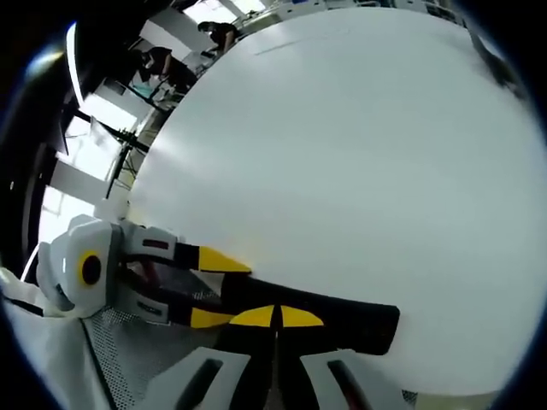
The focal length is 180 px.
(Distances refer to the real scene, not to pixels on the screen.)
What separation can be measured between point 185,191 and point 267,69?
319 mm

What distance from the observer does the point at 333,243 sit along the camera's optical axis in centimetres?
13.5

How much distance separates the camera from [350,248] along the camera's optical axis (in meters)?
0.127

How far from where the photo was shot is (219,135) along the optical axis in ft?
0.933

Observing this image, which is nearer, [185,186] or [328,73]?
[328,73]

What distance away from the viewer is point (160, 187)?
35.6 cm

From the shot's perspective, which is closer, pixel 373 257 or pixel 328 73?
pixel 373 257

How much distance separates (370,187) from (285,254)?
0.092m

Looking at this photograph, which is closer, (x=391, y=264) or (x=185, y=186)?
(x=391, y=264)

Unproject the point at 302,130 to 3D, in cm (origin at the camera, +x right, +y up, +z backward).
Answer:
(3.2, 10.3, -18.9)

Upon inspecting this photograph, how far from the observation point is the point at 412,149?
11.7 centimetres

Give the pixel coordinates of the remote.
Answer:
(359,325)

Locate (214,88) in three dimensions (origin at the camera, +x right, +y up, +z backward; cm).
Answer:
(-18.4, 40.0, -42.1)

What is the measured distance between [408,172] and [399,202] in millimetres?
29

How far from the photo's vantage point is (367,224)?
124 millimetres

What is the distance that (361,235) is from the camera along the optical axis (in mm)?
125

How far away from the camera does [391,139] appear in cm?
13.1

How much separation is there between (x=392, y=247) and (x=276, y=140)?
0.562ft
